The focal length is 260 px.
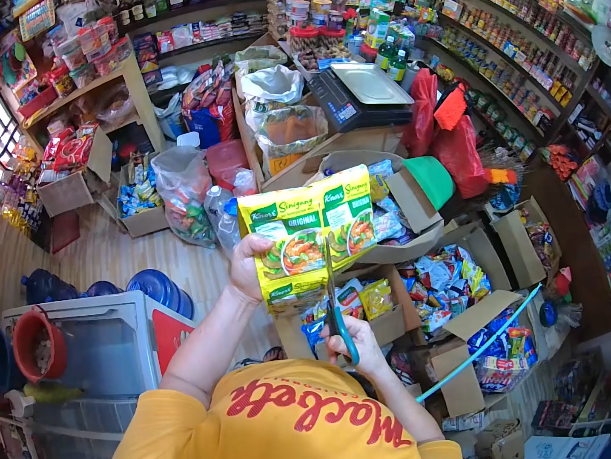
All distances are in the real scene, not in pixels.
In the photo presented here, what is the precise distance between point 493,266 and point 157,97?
2.389 meters

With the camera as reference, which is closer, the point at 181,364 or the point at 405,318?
the point at 181,364

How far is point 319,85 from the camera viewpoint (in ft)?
3.068

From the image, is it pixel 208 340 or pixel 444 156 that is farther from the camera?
pixel 444 156

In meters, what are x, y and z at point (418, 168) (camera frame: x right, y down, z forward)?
(0.425, -0.224, 0.893)

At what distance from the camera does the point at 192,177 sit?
48.73 inches

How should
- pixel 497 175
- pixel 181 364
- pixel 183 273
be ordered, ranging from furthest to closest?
1. pixel 183 273
2. pixel 497 175
3. pixel 181 364

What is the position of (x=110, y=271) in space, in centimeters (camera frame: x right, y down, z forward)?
(-121.5, 26.5, 128.3)

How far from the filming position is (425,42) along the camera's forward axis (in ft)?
6.028

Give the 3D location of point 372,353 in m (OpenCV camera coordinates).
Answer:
(0.097, 0.176, 0.334)

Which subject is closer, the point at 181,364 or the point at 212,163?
the point at 181,364

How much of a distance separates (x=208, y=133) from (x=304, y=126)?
74.3 cm

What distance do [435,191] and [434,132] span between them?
0.234 metres

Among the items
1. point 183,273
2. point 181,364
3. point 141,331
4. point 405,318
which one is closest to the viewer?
point 181,364

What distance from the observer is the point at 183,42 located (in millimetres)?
1227

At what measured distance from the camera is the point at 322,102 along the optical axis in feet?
3.026

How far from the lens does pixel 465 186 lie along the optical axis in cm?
76.8

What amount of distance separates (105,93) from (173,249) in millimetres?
1163

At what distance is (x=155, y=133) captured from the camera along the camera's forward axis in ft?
4.864

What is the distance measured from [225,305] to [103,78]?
1.572 metres

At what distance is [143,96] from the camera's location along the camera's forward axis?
130.4 centimetres

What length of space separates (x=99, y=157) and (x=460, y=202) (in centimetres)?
175.8

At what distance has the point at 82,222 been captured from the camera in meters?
1.334
